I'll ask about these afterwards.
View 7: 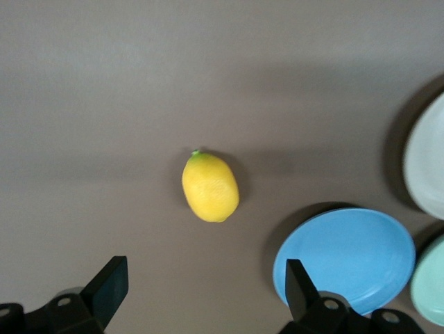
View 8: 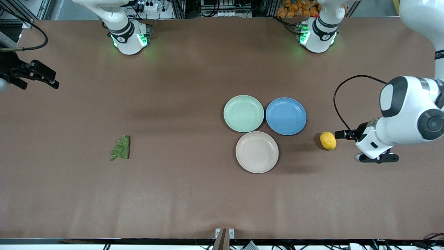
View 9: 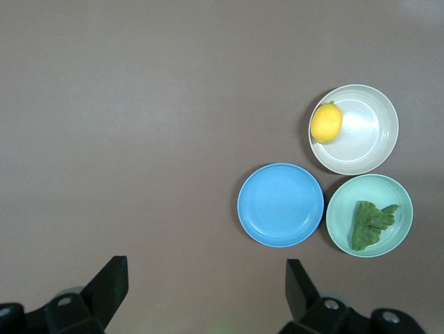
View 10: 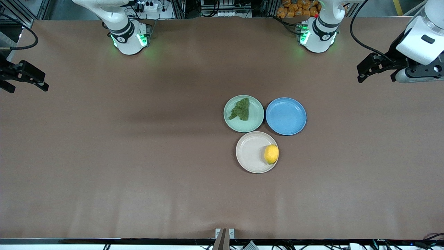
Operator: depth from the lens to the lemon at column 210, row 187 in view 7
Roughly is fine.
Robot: 31cm
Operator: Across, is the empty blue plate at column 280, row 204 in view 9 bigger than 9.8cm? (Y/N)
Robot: Y
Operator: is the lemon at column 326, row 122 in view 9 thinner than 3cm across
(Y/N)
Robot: N
